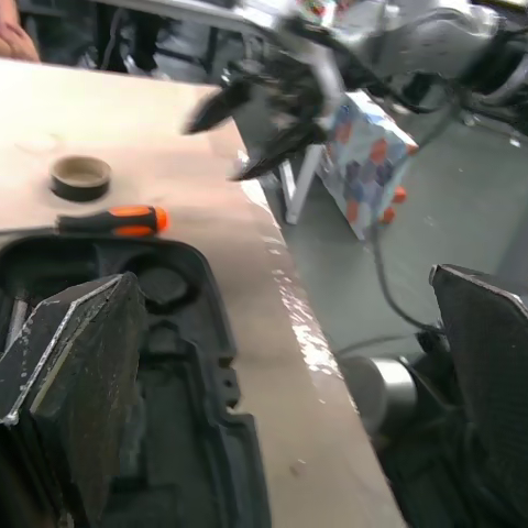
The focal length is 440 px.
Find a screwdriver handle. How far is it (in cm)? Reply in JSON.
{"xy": [129, 220], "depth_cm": 33.1}
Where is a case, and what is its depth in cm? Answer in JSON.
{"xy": [190, 472], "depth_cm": 21.0}
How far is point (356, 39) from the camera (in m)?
0.32
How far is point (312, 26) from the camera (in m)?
0.29
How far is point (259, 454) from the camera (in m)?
0.20
